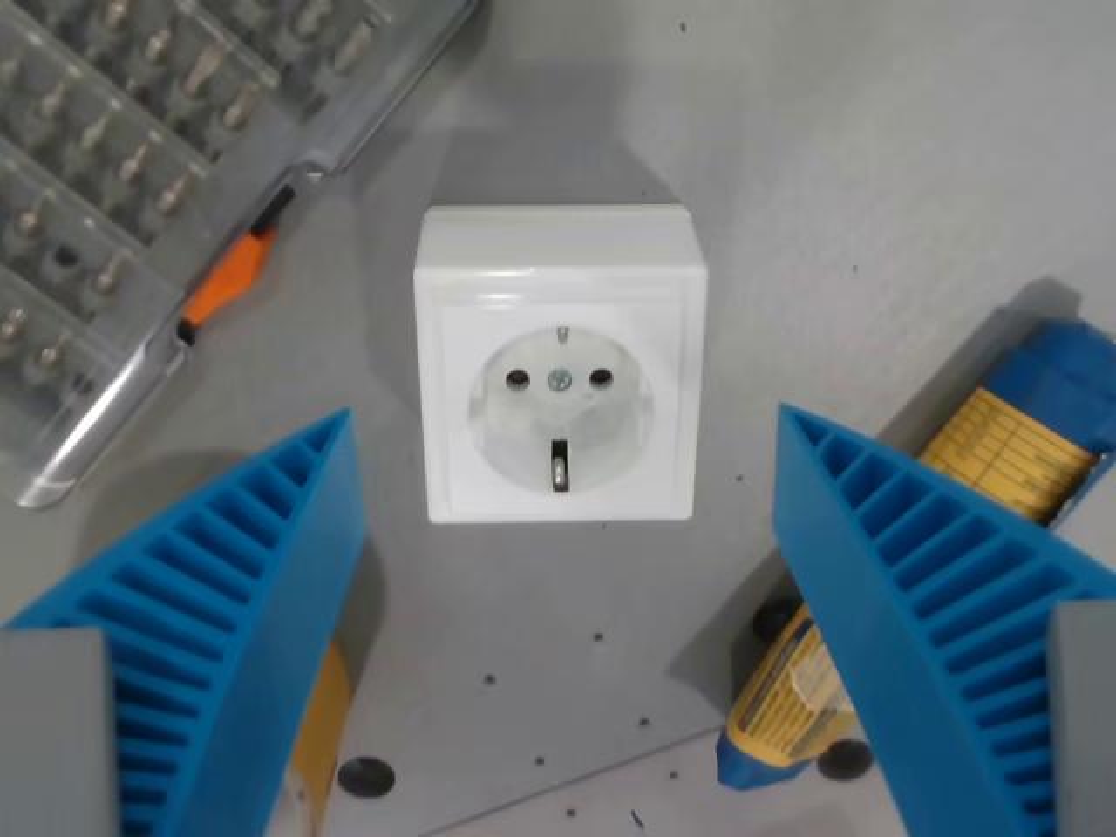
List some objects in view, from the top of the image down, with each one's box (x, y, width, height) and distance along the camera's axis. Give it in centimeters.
clear plastic organizer case: [0, 0, 478, 507]; 23.0 cm
white power socket: [415, 206, 293, 317]; 23.3 cm
yellow and blue tube: [717, 323, 399, 467]; 25.8 cm

